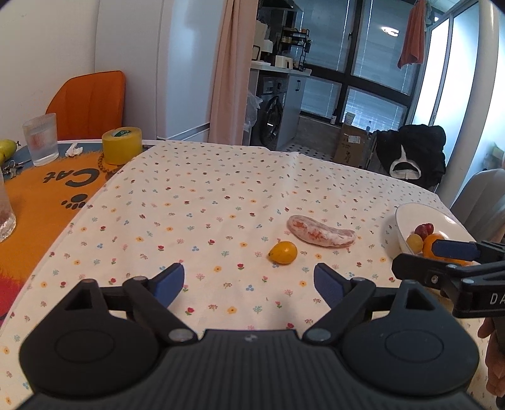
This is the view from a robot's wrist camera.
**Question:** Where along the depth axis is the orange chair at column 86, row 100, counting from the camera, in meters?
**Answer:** about 0.759 m

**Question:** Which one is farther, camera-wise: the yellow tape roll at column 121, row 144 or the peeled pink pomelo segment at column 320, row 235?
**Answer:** the yellow tape roll

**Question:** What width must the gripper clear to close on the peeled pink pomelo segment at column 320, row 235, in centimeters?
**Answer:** about 2.7 cm

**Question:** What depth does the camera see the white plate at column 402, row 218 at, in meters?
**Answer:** about 0.297 m

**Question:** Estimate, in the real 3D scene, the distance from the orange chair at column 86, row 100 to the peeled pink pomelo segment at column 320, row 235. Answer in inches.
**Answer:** about 42.2 in

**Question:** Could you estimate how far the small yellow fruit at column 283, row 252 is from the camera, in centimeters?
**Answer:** about 23.5 cm

